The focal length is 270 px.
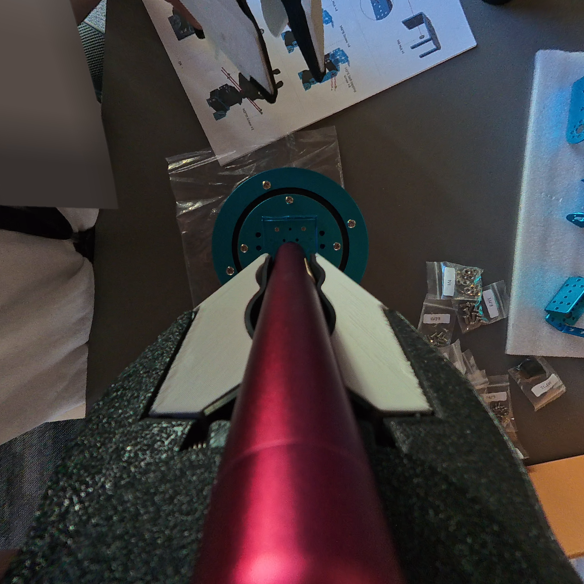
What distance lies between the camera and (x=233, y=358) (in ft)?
0.252

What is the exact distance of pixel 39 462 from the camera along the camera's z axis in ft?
3.653

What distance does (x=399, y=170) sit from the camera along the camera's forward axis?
0.272 meters

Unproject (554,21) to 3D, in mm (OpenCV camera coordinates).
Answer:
(264, -274, 259)

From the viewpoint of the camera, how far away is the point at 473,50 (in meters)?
0.261

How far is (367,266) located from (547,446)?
28.9cm

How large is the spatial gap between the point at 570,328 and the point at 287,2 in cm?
37.8

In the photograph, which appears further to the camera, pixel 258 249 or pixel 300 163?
pixel 300 163

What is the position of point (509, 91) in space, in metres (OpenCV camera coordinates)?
(0.223, -0.206, 0.266)

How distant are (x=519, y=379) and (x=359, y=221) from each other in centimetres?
26.2

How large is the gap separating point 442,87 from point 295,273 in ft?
0.978

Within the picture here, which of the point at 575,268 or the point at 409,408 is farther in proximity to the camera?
the point at 575,268

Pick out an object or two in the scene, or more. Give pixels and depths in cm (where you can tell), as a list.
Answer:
- clear plastic bag (196, 186)
- printed instruction sheet (371, 79): 26.2 cm
- slim crimson metal screwdriver (285, 396): 4.9 cm

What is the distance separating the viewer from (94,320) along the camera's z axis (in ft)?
0.926

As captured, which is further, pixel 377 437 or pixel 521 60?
pixel 521 60

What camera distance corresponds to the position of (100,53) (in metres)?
0.260

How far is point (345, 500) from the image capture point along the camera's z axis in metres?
0.040

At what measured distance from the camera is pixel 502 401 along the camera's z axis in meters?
0.298
